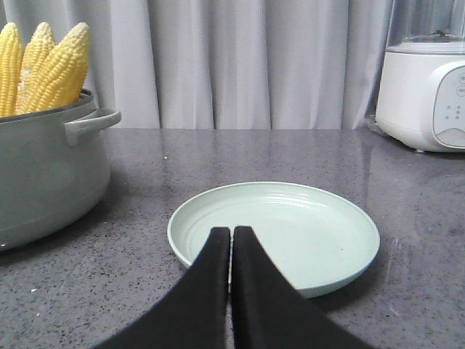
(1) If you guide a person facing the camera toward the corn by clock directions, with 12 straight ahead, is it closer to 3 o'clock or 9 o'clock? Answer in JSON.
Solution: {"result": "3 o'clock"}
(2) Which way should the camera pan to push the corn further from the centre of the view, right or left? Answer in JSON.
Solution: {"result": "right"}
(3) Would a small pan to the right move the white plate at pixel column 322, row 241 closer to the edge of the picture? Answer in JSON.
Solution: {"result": "no"}
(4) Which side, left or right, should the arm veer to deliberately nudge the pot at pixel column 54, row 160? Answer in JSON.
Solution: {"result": "left"}
